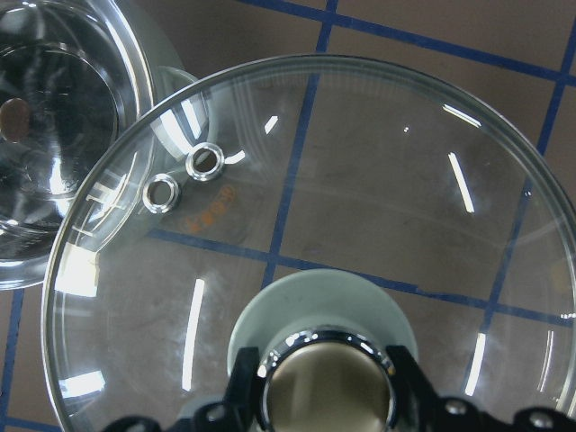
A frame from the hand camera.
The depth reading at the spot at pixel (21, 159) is 14.2in.
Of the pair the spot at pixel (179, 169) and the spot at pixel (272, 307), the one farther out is the spot at pixel (179, 169).
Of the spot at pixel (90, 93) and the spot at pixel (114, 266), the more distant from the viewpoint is the spot at pixel (90, 93).
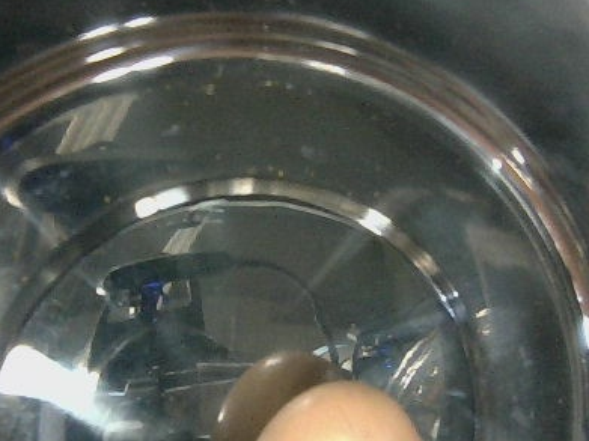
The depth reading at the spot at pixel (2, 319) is 6.7in.
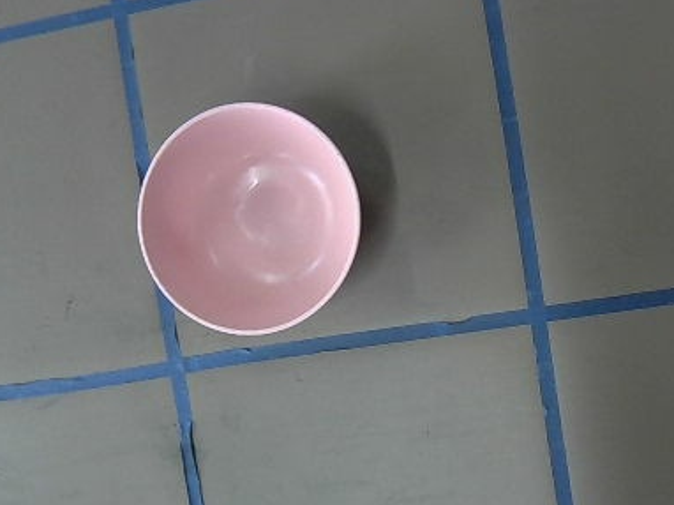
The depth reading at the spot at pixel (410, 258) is 20.3in.
